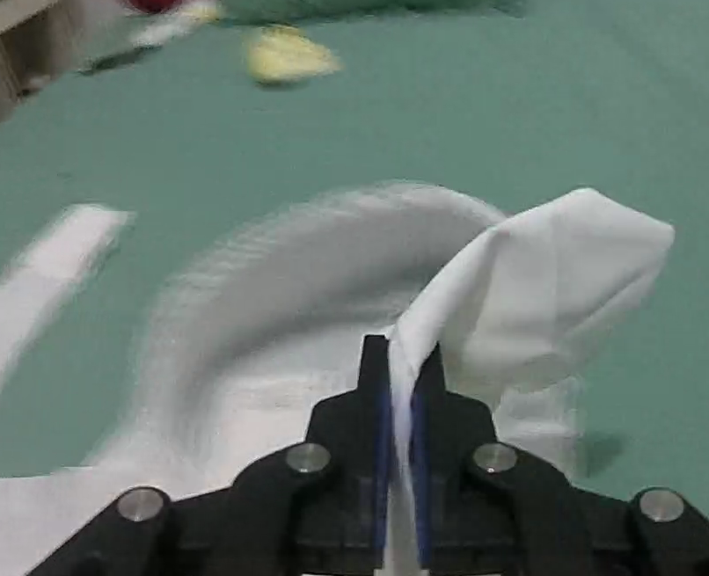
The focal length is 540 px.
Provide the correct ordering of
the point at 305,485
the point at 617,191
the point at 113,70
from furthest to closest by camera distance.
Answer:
the point at 113,70, the point at 617,191, the point at 305,485

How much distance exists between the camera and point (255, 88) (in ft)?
2.293

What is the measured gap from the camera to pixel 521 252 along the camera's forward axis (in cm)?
14.1

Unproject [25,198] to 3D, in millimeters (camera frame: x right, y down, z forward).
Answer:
(-437, -101, 609)

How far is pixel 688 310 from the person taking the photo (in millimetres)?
309

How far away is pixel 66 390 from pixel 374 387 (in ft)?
1.141

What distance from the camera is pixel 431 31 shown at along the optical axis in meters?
0.745

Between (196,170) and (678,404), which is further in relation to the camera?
(196,170)

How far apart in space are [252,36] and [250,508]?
37.99 inches

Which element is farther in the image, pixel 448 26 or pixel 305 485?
pixel 448 26

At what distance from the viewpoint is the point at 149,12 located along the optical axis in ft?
4.051

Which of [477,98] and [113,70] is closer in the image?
[477,98]

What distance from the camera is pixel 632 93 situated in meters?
0.514

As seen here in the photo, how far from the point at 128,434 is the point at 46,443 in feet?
0.245

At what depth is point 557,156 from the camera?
0.459 m

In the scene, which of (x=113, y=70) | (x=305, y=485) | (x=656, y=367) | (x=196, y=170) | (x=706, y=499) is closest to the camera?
(x=305, y=485)

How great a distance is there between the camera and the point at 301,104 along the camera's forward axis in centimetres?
63.3

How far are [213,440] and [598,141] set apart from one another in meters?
0.421

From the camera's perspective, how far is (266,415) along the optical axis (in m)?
0.308

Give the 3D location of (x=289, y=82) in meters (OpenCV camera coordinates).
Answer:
(-0.091, -0.276, 0.688)

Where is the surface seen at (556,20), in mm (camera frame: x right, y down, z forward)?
(308, -401, 705)

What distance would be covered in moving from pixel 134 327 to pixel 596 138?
451 mm

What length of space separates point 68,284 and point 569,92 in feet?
1.848
